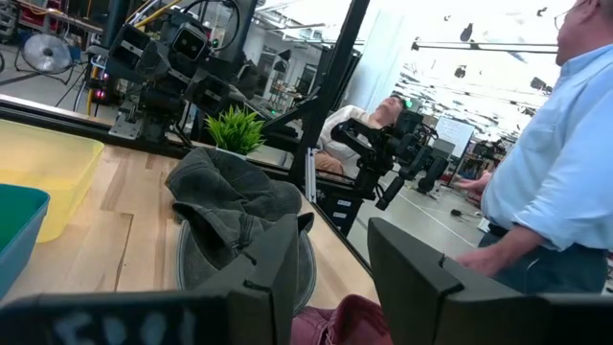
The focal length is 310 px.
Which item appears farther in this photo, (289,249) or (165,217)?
(165,217)

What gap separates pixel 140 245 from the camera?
330 millimetres

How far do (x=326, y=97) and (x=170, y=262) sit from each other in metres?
0.542

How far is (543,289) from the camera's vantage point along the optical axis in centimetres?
63.5

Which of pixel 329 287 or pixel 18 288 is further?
pixel 329 287

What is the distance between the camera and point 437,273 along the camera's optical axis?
67 mm

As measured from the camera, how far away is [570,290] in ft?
2.032

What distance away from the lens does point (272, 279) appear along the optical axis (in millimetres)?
63

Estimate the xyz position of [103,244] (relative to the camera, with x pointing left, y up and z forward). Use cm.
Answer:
(20.8, -7.1, 31.2)

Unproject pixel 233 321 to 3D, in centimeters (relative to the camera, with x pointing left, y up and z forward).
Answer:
(0.9, -1.8, 3.8)

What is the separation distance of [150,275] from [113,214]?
10.6 centimetres

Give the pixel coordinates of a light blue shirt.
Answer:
(560, 164)

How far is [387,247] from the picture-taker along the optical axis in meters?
0.086

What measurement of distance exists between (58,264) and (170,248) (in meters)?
0.100

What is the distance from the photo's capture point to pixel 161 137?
2.166 feet

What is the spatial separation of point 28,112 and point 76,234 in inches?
17.90

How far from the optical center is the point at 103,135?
23.71 inches

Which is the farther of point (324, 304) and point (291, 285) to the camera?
point (324, 304)
